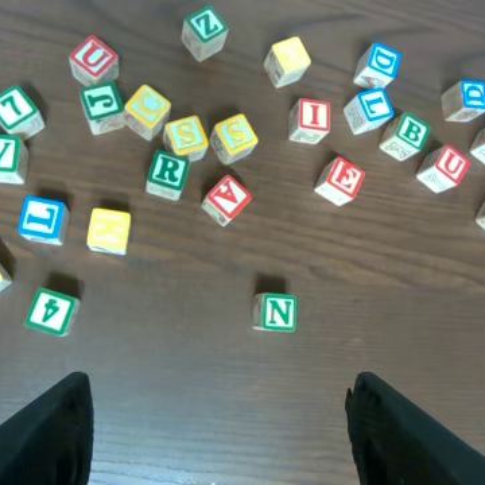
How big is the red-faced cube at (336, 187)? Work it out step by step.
True size ≈ 3.7 cm
Opposite edges: (328, 200), (351, 165)
Size in the image = √((351 - 328)² + (200 - 165)²) = 42 px
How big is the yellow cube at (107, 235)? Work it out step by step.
True size ≈ 3.4 cm
Opposite edges: (105, 252), (112, 210)
Size in the image = √((112 - 105)² + (252 - 210)²) = 43 px
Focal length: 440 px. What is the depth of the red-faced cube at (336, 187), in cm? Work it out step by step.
Depth = focal length · true size / size in the image = 440 · 3.7 / 42 = 38.8 cm
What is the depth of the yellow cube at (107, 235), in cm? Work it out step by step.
Depth = focal length · true size / size in the image = 440 · 3.4 / 43 = 34.8 cm
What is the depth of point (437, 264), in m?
0.431
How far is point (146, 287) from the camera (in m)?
0.374
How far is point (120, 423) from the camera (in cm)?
35.2
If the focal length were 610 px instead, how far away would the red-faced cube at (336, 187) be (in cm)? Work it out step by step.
Depth = focal length · true size / size in the image = 610 · 3.7 / 42 = 53.7 cm
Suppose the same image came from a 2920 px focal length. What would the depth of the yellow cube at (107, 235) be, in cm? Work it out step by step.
Depth = focal length · true size / size in the image = 2920 · 3.4 / 43 = 230.9 cm
